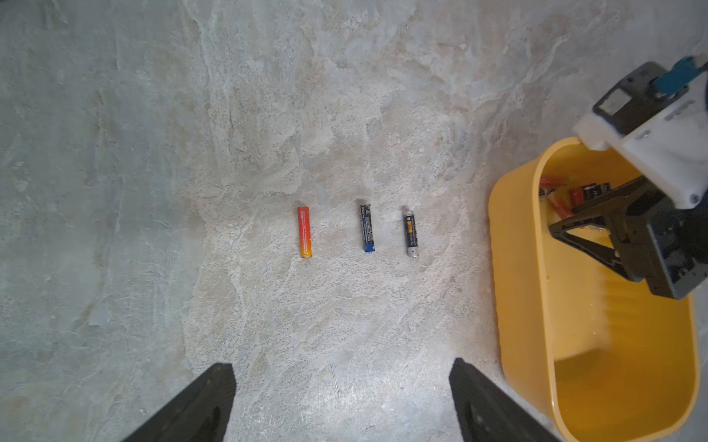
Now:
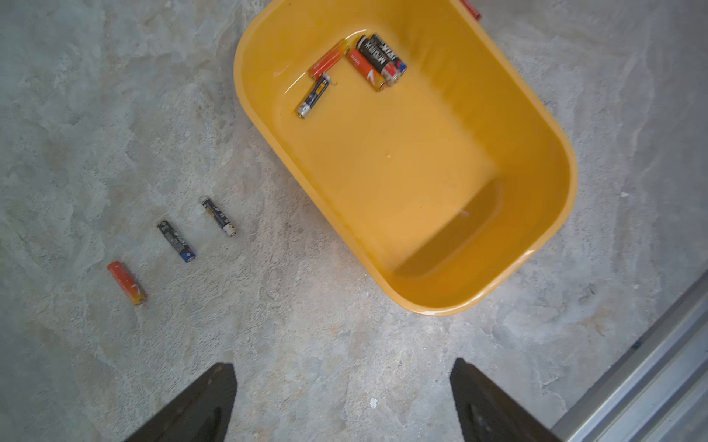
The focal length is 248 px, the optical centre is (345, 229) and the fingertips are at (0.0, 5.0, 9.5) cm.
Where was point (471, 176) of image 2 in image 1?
[587, 336]
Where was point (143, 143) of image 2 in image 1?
[384, 128]
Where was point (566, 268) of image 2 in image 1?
out of view
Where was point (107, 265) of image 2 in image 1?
[293, 202]
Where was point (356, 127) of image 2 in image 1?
[539, 243]
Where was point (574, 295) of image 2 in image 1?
out of view
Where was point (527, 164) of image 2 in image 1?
[642, 361]
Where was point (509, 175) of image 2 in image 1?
[616, 355]
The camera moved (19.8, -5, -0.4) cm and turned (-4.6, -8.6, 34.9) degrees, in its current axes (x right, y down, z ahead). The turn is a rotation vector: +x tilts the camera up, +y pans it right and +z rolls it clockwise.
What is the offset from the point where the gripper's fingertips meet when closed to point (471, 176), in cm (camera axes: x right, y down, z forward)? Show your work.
Same point in image 1: (587, 336)
Lens distortion: small
With the camera's turn undone = (587, 336) rotated by (4.6, 8.6, -34.9) degrees = (686, 136)
Parallax in x = 686 - 471 = 215 px
Pixels from centre = 686 - 345 = 341 px
Depth = (focal length · move right - pixels from centre · move ahead) / parallax = (248 · 19.8 - 341 · (-0.4)) / 215 = (4910.4 - (-136.4)) / 215 = 5046.8 / 215 = 23.5 cm
Right of the camera ≈ 12.0 cm
Down from the camera ≈ -4.7 cm
From the fingertips = (right, down, depth) - fingertips = (12.0, -4.7, 23.5) - (0.0, 5.0, 9.5) = (12.0, -9.7, 14.0) cm
Between the fingers? no
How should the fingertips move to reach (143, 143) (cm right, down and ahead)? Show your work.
Same point in image 1: (384, 128)
Lens distortion: small
With the camera's turn undone = (384, 128) rotated by (4.6, 8.6, -34.9) degrees = (348, 87)
Parallax in x = 348 - 143 = 205 px
Pixels from centre = 348 - 345 = 3 px
Depth = (focal length · move right - pixels from centre · move ahead) / parallax = (248 · 19.8 - 3 · (-0.4)) / 205 = (4910.4 - (-1.2)) / 205 = 4911.6 / 205 = 24.0 cm
Right of the camera ≈ -19.5 cm
Down from the camera ≈ -7.9 cm
From the fingertips = (right, down, depth) - fingertips = (-19.5, -7.9, 24.0) - (0.0, 5.0, 9.5) = (-19.5, -12.9, 14.5) cm
Between the fingers? no
